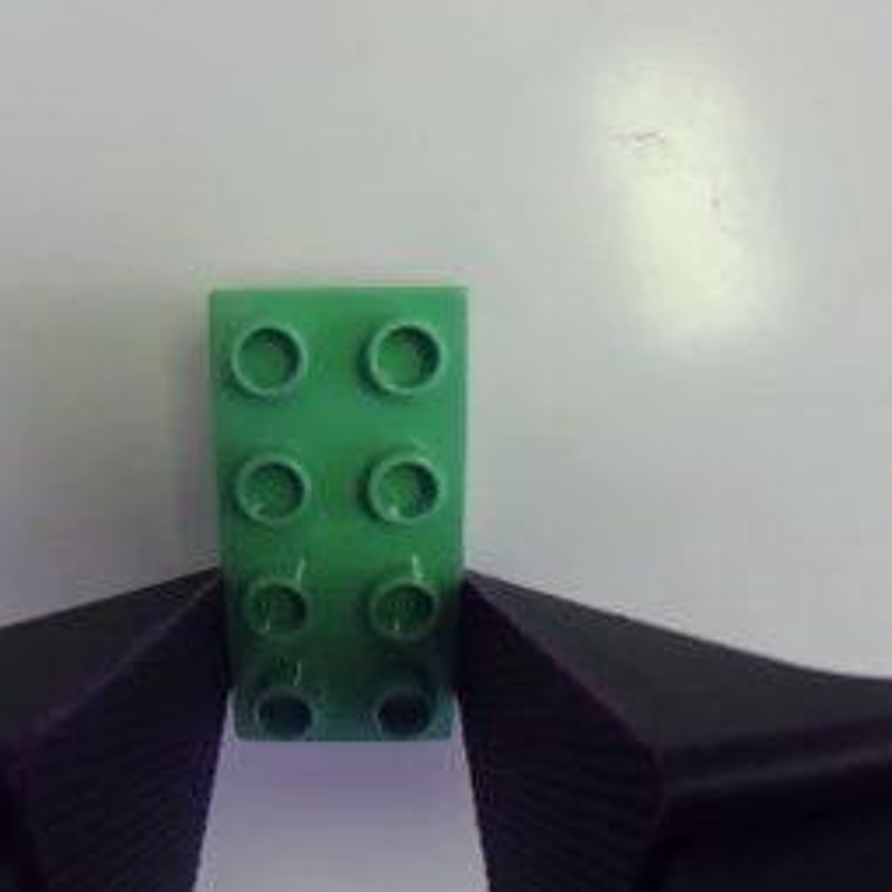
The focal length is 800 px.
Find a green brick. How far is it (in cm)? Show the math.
Pixel: (341, 362)
Opposite edges: (218, 514), (459, 514)
Span in the image = 459 - 218 = 241 px
Real span ~ 3.3 cm
Distance = focal length * real span / span in the image = 800 * 3.3 / 241 = 11.0 cm
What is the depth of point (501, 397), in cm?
12.1
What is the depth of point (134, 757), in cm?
6.7
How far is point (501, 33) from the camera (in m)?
0.117
